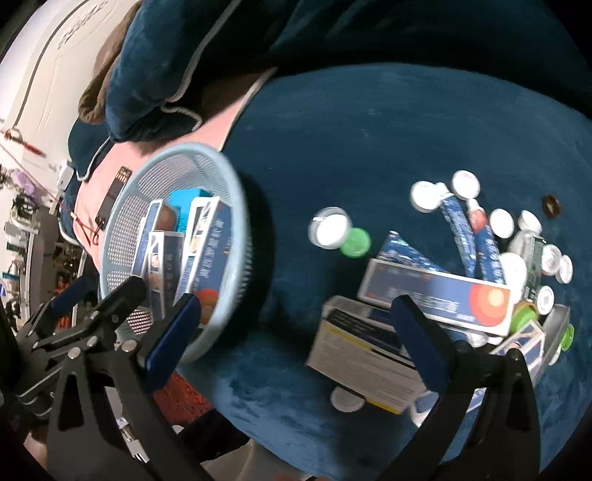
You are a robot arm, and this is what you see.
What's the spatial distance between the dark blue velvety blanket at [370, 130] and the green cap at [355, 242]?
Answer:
5.8 in
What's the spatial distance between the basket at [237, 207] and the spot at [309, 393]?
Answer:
7.5 in
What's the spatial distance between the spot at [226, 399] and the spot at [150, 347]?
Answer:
8.5 in
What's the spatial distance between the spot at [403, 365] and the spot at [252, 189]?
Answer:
9.7 in
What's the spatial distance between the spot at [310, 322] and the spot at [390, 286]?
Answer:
3.5 in
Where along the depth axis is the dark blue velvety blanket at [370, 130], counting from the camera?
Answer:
9.7 in
